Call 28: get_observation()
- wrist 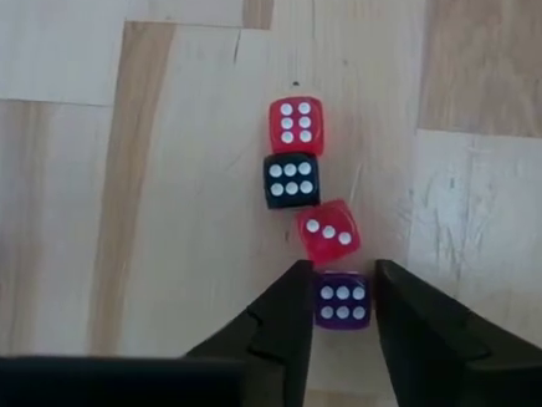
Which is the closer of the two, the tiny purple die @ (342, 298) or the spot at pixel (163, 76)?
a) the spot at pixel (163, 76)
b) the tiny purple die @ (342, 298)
b
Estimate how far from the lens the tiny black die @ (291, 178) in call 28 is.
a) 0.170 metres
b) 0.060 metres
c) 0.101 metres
c
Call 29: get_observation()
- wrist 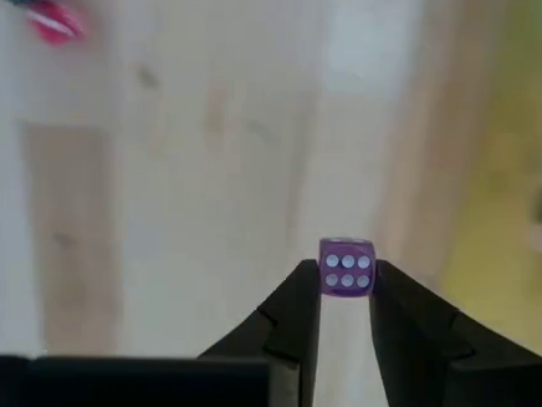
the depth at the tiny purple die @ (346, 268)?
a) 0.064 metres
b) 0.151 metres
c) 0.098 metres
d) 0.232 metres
c
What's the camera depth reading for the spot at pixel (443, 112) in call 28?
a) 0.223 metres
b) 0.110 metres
b
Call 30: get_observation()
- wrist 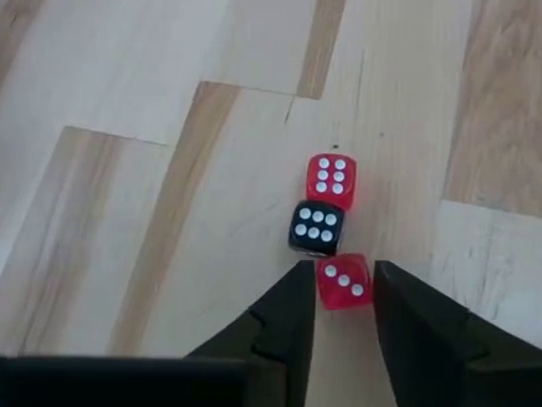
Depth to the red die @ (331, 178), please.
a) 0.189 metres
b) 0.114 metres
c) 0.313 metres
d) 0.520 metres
b
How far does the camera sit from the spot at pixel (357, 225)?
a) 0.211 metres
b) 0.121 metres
b
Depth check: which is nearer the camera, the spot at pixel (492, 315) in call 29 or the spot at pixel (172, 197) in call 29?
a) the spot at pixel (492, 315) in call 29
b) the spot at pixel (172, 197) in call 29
b
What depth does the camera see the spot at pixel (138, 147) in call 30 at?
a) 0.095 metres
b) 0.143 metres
b
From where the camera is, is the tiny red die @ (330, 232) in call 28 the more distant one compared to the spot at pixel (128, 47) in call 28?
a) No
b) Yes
a
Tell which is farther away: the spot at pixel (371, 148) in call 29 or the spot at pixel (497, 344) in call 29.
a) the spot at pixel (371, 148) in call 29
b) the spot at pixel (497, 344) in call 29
a
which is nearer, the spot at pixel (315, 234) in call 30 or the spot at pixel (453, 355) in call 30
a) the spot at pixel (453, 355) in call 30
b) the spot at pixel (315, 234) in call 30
a
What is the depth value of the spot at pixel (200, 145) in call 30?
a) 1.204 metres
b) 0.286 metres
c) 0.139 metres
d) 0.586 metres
c
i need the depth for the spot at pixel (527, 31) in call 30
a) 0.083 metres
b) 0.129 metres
b
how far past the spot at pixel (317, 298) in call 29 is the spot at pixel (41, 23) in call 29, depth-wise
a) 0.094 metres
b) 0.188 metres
a
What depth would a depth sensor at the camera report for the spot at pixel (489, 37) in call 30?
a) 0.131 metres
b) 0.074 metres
a
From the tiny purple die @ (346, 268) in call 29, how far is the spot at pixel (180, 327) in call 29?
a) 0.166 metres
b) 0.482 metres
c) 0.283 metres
a
